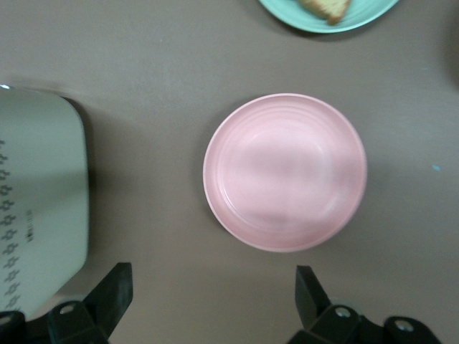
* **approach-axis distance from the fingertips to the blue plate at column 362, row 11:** 164mm.
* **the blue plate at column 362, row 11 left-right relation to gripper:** Right.
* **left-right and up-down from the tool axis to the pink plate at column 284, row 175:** 78mm right, 45mm up.
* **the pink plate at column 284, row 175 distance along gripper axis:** 201mm.
